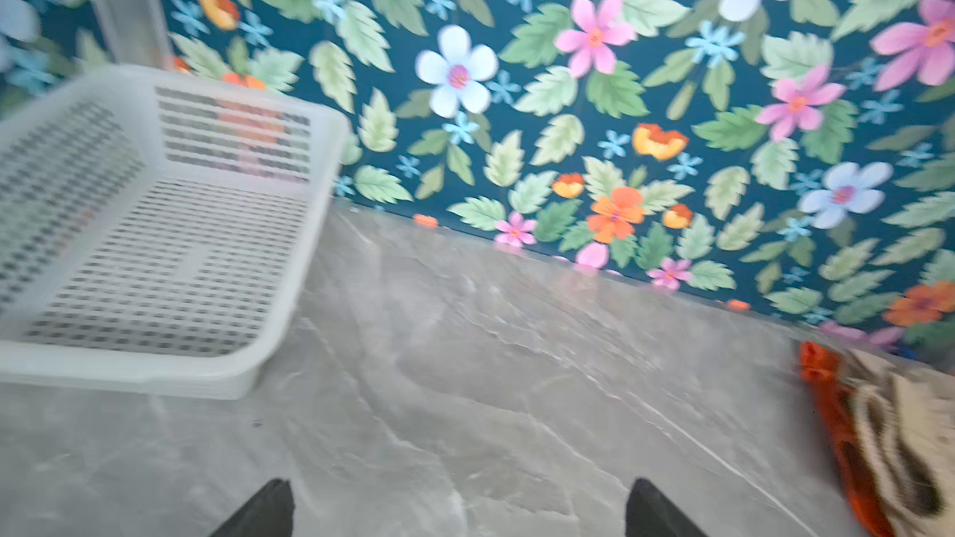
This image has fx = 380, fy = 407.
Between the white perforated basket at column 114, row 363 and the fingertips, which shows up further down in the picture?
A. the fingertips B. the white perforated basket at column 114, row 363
A. the fingertips
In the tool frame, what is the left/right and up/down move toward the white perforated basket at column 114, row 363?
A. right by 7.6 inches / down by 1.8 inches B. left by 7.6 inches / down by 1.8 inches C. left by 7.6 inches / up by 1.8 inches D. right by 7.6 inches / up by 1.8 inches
B. left by 7.6 inches / down by 1.8 inches
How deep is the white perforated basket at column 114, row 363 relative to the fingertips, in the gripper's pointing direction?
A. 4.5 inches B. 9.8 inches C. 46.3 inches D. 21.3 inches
A. 4.5 inches
